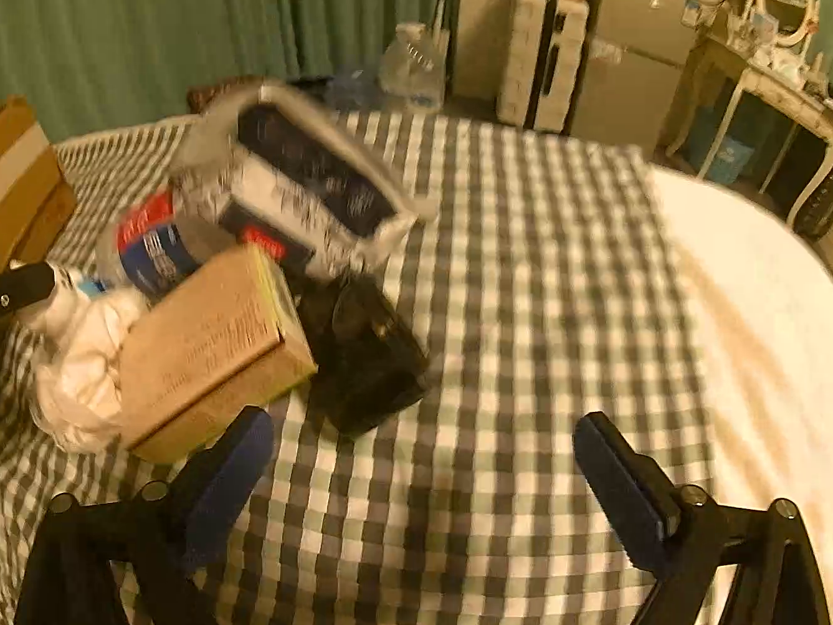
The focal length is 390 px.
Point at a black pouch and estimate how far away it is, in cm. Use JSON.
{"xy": [371, 361], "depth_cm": 15.1}
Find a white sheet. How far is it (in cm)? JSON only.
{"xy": [756, 330], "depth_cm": 19.9}
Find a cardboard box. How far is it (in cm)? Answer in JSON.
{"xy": [223, 344], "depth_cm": 13.7}
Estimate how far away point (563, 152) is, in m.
0.288
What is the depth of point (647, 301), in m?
0.210
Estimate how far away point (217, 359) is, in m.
0.134
